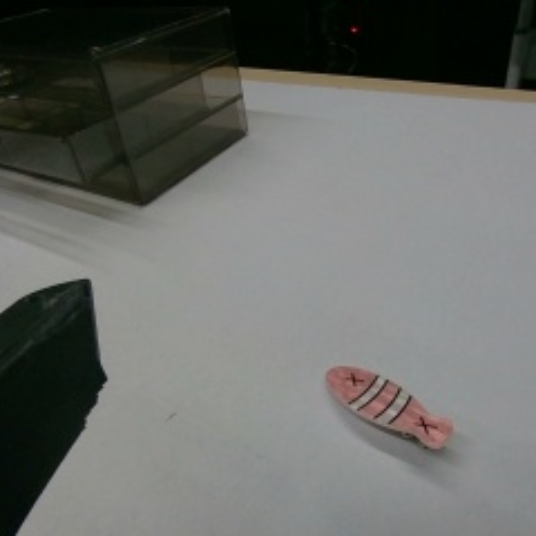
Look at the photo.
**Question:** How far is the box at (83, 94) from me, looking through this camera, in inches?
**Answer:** 12.0 in

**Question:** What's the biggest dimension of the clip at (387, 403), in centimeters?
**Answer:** 5.3 cm

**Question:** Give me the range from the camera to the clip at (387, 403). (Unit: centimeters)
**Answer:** 18.4 cm

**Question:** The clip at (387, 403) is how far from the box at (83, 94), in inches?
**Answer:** 10.2 in

